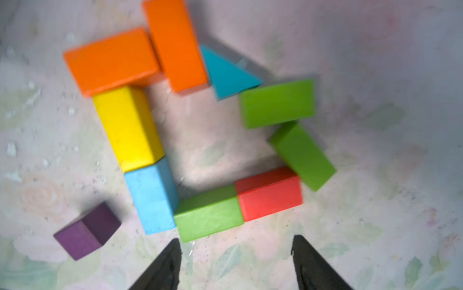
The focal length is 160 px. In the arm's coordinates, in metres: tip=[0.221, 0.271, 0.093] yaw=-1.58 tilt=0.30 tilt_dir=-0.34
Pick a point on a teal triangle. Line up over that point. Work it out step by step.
Teal triangle: at (230, 80)
Going straight down, the gripper lands at: (226, 191)
Gap right in the picture ≈ 0.002 m
Gap up in the picture ≈ 0.092 m
Picture right, in the arm's axes = (cos(yaw), sin(yaw)) = (cos(-1.58), sin(-1.58)) = (-0.009, -1.000)
Picture up, in the arm's axes = (-sin(yaw), cos(yaw)) = (1.000, -0.009)
Move = gap right * picture right + gap up * picture up = 0.002 * (-0.009, -1.000) + 0.092 * (1.000, -0.009) = (0.092, -0.003) m
Target = tip + move = (0.221, 0.271) + (0.092, -0.003) = (0.313, 0.268) m
Length of the move = sqrt(0.092^2 + (-0.003)^2) = 0.092 m
Already lined up (within 0.02 m)? 0.092 >= 0.02, so no
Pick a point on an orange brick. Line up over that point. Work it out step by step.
Orange brick: at (116, 61)
Going straight down, the gripper lands at: (226, 191)
Gap right in the picture ≈ -0.081 m
Gap up in the picture ≈ 0.101 m
Picture right, in the arm's axes = (cos(yaw), sin(yaw)) = (cos(-1.58), sin(-1.58)) = (-0.009, -1.000)
Picture up, in the arm's axes = (-sin(yaw), cos(yaw)) = (1.000, -0.009)
Move = gap right * picture right + gap up * picture up = -0.081 * (-0.009, -1.000) + 0.101 * (1.000, -0.009) = (0.102, 0.080) m
Target = tip + move = (0.221, 0.271) + (0.102, 0.080) = (0.323, 0.351) m
Length of the move = sqrt(0.102^2 + 0.080^2) = 0.130 m
Already lined up (within 0.02 m)? 0.130 >= 0.02, so no
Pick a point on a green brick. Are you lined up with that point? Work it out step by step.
Green brick: at (208, 213)
Going straight down, the gripper lands at: (226, 191)
Gap right in the picture ≈ -0.017 m
Gap up in the picture ≈ -0.017 m
Picture right, in the arm's axes = (cos(yaw), sin(yaw)) = (cos(-1.58), sin(-1.58)) = (-0.009, -1.000)
Picture up, in the arm's axes = (-sin(yaw), cos(yaw)) = (1.000, -0.009)
Move = gap right * picture right + gap up * picture up = -0.017 * (-0.009, -1.000) + (-0.017) * (1.000, -0.009) = (-0.017, 0.017) m
Target = tip + move = (0.221, 0.271) + (-0.017, 0.017) = (0.204, 0.288) m
Length of the move = sqrt((-0.017)^2 + 0.017^2) = 0.024 m
Lined up (within 0.02 m)? 0.024 >= 0.02, so no
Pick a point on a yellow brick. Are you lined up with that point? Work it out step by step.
Yellow brick: at (123, 108)
Going straight down, the gripper lands at: (226, 191)
Gap right in the picture ≈ -0.080 m
Gap up in the picture ≈ 0.071 m
Picture right, in the arm's axes = (cos(yaw), sin(yaw)) = (cos(-1.58), sin(-1.58)) = (-0.009, -1.000)
Picture up, in the arm's axes = (-sin(yaw), cos(yaw)) = (1.000, -0.009)
Move = gap right * picture right + gap up * picture up = -0.080 * (-0.009, -1.000) + 0.071 * (1.000, -0.009) = (0.072, 0.079) m
Target = tip + move = (0.221, 0.271) + (0.072, 0.079) = (0.293, 0.350) m
Length of the move = sqrt(0.072^2 + 0.079^2) = 0.107 m
Lined up (within 0.02 m)? 0.107 >= 0.02, so no
